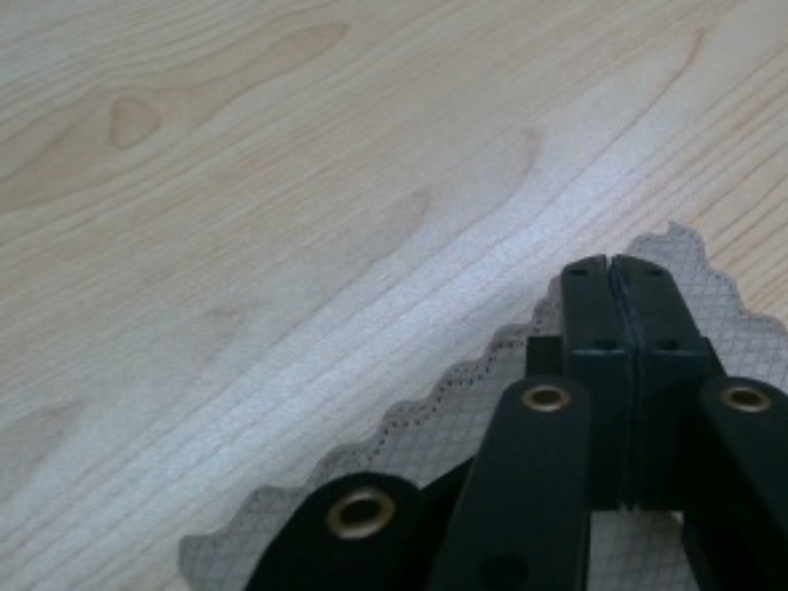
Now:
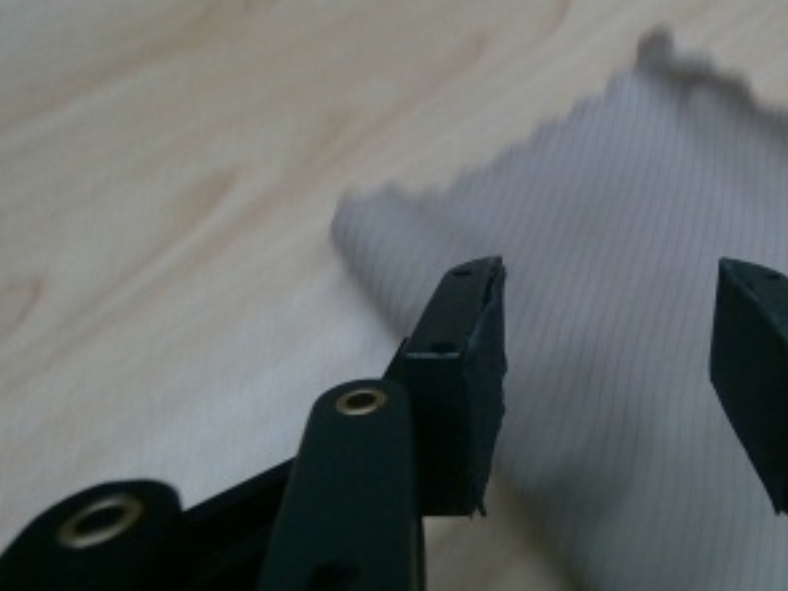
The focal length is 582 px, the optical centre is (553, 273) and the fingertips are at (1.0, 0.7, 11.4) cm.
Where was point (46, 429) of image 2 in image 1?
out of view
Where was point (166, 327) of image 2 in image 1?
out of view
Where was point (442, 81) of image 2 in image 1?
[373, 258]
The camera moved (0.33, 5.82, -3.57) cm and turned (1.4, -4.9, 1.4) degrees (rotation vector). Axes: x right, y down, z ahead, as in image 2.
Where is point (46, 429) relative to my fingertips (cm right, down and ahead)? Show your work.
Same point in image 1: out of view, so can't triangulate
Estimated depth ≈ 12.7 cm
Right of the camera = (x - centre x) · depth / focal length = (46 - 553) · 12.7 / 582 = -11.1 cm
Down from the camera = (y - centre y) · depth / focal length = (429 - 273) · 12.7 / 582 = 3.4 cm
From the fingertips = (right, down, depth) - fingertips = (-11.1, 3.4, 12.7) - (1.0, 0.7, 11.4) = (-12.1, 2.7, 1.3) cm
If I closed now, would that point be between the fingertips? no
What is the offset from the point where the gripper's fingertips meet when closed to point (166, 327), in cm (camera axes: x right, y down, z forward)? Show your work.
Same point in image 1: out of view, so can't triangulate
Estimated depth ≈ 13.8 cm
Right of the camera = (x - centre x) · depth / focal length = (166 - 553) · 13.8 / 582 = -9.2 cm
Down from the camera = (y - centre y) · depth / focal length = (327 - 273) · 13.8 / 582 = 1.3 cm
From the fingertips = (right, down, depth) - fingertips = (-9.2, 1.3, 13.8) - (1.0, 0.7, 11.4) = (-10.2, 0.6, 2.4) cm
If I closed now, would that point be between the fingertips? no
